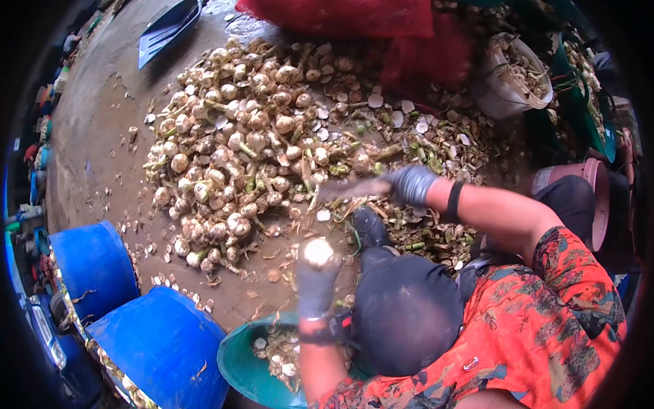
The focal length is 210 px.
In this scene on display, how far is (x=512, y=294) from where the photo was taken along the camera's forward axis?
0.152 meters

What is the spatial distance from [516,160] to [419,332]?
0.809m

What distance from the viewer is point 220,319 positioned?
64.9 cm

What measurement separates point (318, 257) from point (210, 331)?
61.6 cm

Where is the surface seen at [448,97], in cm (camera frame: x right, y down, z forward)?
(40.7, -36.4, 56.0)

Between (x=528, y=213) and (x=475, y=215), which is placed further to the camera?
(x=475, y=215)

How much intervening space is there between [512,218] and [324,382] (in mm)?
426

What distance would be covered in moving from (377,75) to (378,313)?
2.043 ft

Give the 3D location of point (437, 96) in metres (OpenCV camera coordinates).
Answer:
(0.355, -0.352, 0.553)

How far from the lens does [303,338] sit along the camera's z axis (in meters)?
0.312

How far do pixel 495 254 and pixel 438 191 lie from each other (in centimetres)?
21.1

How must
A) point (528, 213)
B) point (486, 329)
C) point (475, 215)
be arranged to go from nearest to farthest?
1. point (486, 329)
2. point (528, 213)
3. point (475, 215)

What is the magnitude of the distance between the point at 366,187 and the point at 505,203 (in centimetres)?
28.0

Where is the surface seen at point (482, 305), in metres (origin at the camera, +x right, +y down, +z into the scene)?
(0.180, 0.114, 0.175)

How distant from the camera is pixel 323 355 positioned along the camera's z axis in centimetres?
30.4

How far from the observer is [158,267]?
0.679 m

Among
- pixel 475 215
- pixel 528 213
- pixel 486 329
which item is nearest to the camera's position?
pixel 486 329

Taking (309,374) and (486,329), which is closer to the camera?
(486,329)

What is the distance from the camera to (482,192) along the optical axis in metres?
0.287

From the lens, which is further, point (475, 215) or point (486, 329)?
point (475, 215)

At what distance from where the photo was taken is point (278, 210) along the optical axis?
61.3 cm

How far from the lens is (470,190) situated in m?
0.306

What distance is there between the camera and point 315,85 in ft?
1.908
